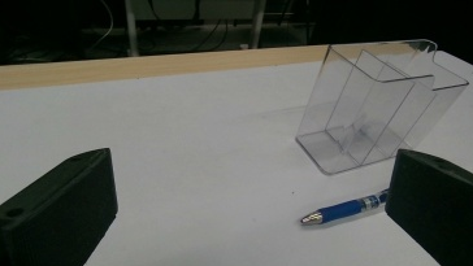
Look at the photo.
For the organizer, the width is 13 cm.
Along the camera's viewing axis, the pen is 23 cm out.
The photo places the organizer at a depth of 21 cm.
